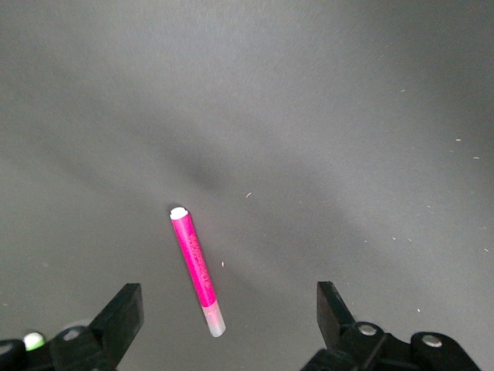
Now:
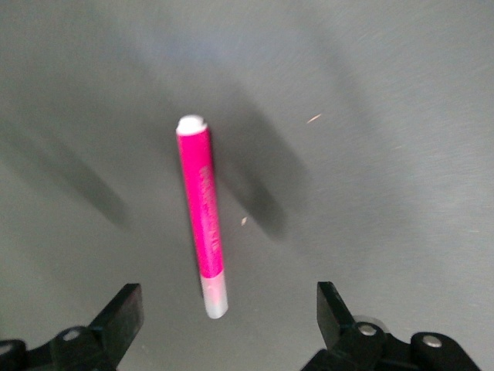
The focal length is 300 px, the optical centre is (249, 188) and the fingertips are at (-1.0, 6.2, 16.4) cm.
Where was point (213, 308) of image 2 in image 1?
[215, 328]
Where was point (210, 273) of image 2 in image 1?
[207, 303]
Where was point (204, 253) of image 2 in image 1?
[201, 290]
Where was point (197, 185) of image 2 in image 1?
[188, 246]
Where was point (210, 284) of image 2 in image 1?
[209, 311]
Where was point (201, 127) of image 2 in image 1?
[184, 213]
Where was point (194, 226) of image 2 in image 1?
[191, 273]
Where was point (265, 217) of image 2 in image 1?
[242, 259]
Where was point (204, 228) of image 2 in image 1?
[197, 273]
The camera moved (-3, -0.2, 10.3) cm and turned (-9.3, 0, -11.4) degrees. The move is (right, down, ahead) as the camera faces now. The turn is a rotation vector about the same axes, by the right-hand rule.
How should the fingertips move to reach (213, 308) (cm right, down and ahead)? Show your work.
Match in image 1: (215, 328)
Lens distortion: small
Without the rotation = (215, 328) rotated by (9.3, 0, 11.4) degrees = (196, 264)
Shift in y = 264 - 308 = -44 px
Pixels from centre = 264 - 188 = 76 px
Depth = (focal length × move down - pixels from centre × move ahead) / shift = (300 × (-0.2) - 76 × 10.3) / (-44) = (-60 - 782.8) / (-44) = -842.8 / (-44) = 19.2 cm
Right of the camera = (x - centre x) × depth / focal length = (213 - 249) × 19.2 / 300 = -2.3 cm
Down from the camera = (y - centre y) × depth / focal length = (308 - 188) × 19.2 / 300 = 7.7 cm
From the fingertips = (right, down, depth) - fingertips = (-2.3, 7.7, 19.2) - (-1.0, 6.2, 16.4) = (-1.3, 1.5, 2.8) cm
Is that point where the fingertips would close? no
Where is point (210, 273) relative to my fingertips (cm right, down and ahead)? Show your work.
Match in image 1: (207, 303)
Lens distortion: small
Without the rotation = (207, 303) rotated by (9.3, 0, 11.4) degrees = (193, 240)
Shift in y = 240 - 273 = -33 px
Pixels from centre = 240 - 188 = 52 px
Depth = (focal length × move down - pixels from centre × move ahead) / shift = (300 × (-0.2) - 52 × 10.3) / (-33) = (-60 - 535.6) / (-33) = -595.6 / (-33) = 18.0 cm
Right of the camera = (x - centre x) × depth / focal length = (210 - 249) × 18.0 / 300 = -2.3 cm
Down from the camera = (y - centre y) × depth / focal length = (273 - 188) × 18.0 / 300 = 5.1 cm
From the fingertips = (right, down, depth) - fingertips = (-2.3, 5.1, 18.0) - (-1.0, 6.2, 16.4) = (-1.3, -1.1, 1.6) cm
Is that point where the fingertips would close? no
